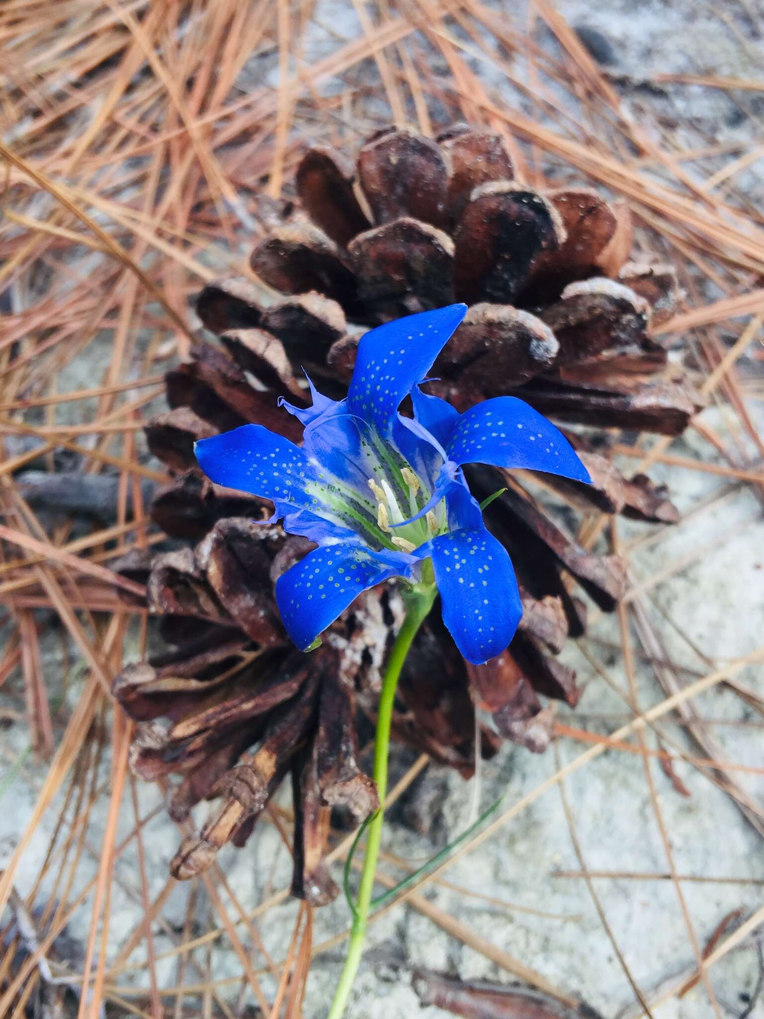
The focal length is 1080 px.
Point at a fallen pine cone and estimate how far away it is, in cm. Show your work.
Location: (499, 347)
Edge pixels: (194, 872), (524, 187)
Apparent span = sqrt((524 - 194)^2 + (872 - 187)^2) = 760 px
Actual span ≈ 12.2 cm
Distance = focal length * actual span / apparent span = 1080 * 12.2 / 760 = 17.3 cm
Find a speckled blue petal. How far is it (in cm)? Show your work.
Location: (513, 439)
Edge pixels: (456, 424), (588, 472)
Apparent span = sqrt((588 - 456)^2 + (472 - 424)^2) = 140 px
Actual span ≈ 1.8 cm
Distance = focal length * actual span / apparent span = 1080 * 1.8 / 140 = 13.9 cm
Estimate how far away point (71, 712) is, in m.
0.211
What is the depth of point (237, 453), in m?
0.151
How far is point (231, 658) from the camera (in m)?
0.182
